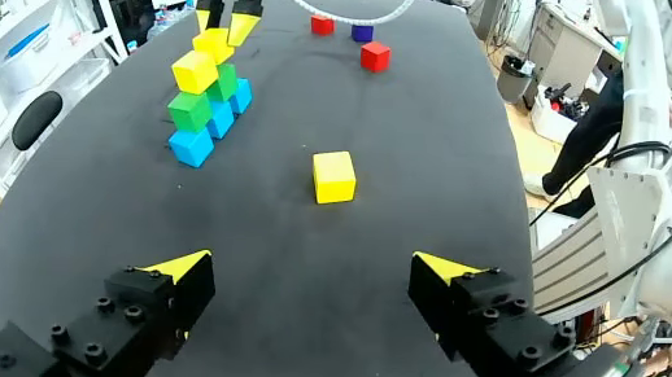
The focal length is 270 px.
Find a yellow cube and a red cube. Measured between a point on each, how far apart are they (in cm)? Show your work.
Yellow cube: pixel (334, 175), depth: about 21.1 cm
Red cube: pixel (374, 52), depth: about 34.2 cm
Difference across the image: about 16.8 cm
Depth difference = 34.2 - 21.1 = 13.1 cm
Distance = sqrt(difference across the image^2 + depth difference^2) = sqrt(16.8^2 + 13.1^2) = 21.3 cm
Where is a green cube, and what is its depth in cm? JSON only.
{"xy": [190, 110], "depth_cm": 22.7}
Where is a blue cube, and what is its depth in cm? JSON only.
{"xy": [190, 147], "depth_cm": 23.8}
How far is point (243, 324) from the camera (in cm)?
16.2
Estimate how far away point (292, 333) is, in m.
0.158
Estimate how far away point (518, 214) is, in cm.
20.8
